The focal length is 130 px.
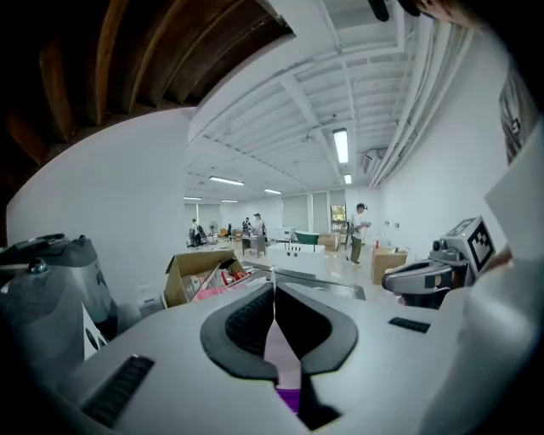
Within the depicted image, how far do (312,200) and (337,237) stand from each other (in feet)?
5.655

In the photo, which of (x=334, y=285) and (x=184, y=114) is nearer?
(x=334, y=285)

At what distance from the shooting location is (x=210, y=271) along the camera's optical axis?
2.966 ft

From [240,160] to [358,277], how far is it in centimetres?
369.9

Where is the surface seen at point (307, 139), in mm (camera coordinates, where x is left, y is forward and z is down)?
(-529, 1649, -1176)

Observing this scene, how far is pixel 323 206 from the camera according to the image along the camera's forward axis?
485.4cm

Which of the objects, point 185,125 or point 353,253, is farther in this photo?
point 353,253

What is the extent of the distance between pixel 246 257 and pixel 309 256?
2452 millimetres

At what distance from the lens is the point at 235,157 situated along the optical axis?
252.8cm

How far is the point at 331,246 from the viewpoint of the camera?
174.80 inches

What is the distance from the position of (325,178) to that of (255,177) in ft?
8.479

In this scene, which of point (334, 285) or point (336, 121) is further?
point (336, 121)

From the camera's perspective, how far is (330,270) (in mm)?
2967

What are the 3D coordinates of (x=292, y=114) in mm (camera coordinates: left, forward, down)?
(-316, 1528, -1538)

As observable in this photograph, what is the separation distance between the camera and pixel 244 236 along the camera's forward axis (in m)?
4.619

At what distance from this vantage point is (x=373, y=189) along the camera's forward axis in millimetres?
3926

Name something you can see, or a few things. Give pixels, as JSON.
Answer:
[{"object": "handle", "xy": [276, 349]}]

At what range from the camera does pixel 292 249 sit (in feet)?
10.470
